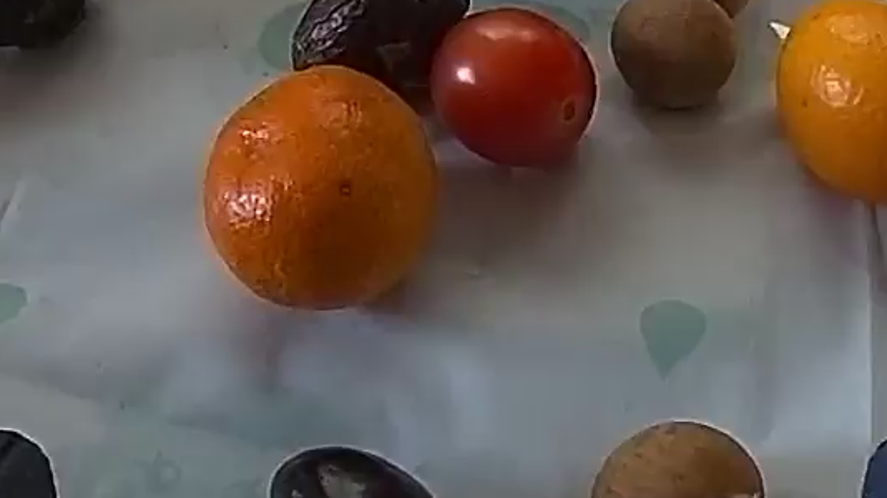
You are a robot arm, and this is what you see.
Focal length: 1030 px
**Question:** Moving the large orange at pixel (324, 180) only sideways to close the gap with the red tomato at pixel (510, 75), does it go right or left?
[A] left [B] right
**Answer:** B

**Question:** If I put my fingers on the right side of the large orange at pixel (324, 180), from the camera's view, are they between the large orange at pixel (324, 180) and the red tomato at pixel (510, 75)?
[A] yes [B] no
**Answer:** A

